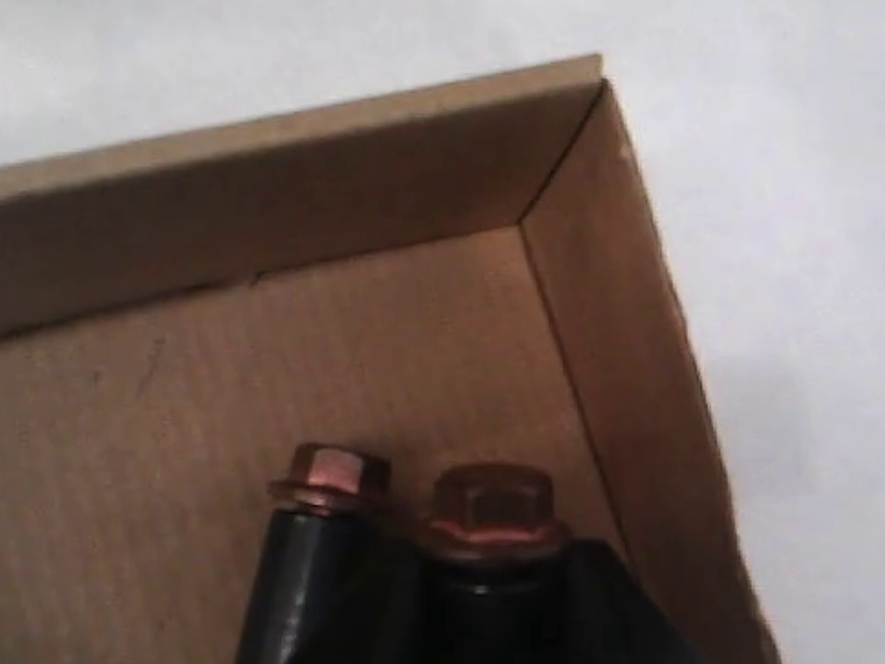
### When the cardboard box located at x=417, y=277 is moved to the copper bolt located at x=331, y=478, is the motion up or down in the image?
Down.

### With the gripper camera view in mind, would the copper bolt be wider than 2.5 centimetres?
No.

